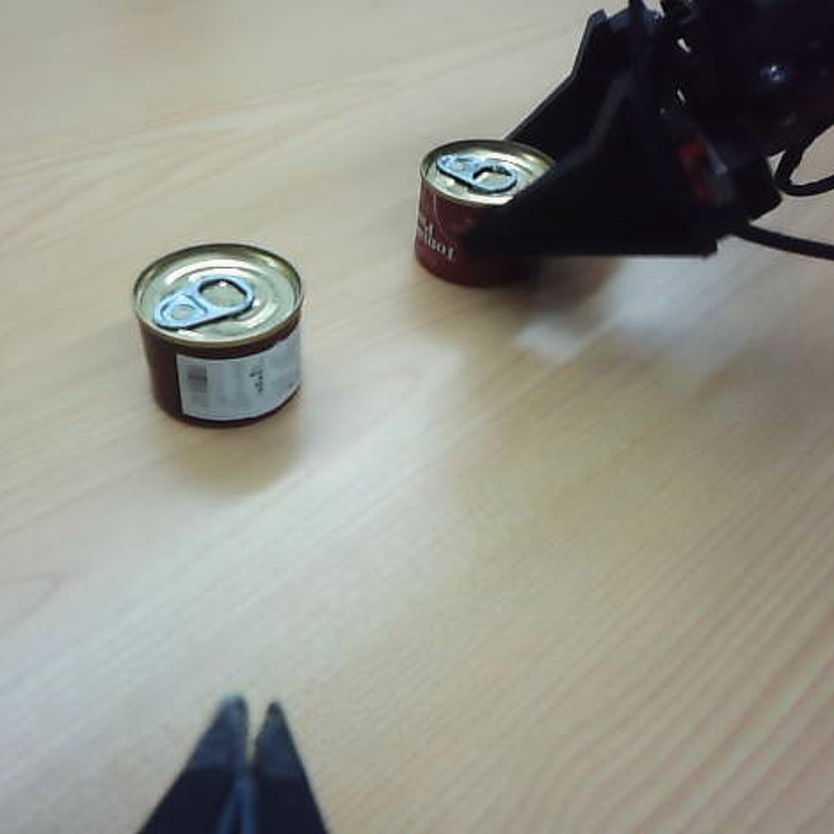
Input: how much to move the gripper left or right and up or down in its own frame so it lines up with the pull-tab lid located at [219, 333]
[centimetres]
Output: You'd move 2.7 cm left and 2.0 cm down.
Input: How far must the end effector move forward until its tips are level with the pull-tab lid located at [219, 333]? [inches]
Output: It's 6.4 in.
